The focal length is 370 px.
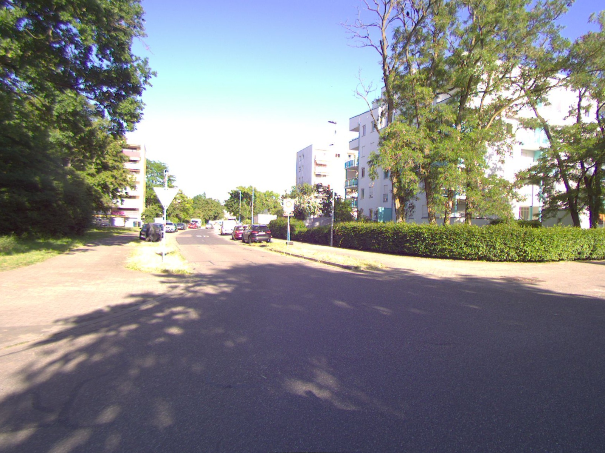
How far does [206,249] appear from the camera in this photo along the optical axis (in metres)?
21.0

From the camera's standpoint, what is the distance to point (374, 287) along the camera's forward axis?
9322 mm

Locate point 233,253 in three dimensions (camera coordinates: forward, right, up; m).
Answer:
(18.81, -3.48, -1.30)

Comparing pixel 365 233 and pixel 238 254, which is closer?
pixel 238 254

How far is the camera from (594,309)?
24.1 feet

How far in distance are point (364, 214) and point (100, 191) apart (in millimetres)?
29836

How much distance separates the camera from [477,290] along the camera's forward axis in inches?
369

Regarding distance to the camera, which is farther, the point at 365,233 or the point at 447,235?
the point at 365,233

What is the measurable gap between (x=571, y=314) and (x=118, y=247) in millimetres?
19132

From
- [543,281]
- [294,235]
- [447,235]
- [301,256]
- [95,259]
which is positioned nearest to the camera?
[543,281]

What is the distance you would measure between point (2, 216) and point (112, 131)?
10.9 metres

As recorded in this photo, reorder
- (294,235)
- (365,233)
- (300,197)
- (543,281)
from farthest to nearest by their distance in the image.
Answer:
(300,197) > (294,235) > (365,233) > (543,281)

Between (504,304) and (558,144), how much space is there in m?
21.8

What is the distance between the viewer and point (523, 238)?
16079 mm

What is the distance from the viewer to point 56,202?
2454 centimetres

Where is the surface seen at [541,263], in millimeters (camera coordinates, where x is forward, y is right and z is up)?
(15106, 9814, -1470)

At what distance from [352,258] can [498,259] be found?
654 centimetres

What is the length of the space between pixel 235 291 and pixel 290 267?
505 cm

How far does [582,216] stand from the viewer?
31.0 m

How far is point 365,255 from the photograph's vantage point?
18.2 meters

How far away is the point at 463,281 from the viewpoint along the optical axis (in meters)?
11.2

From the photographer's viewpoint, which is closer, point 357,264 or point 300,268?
point 300,268

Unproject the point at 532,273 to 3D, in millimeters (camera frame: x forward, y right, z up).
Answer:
(12461, 7800, -1544)
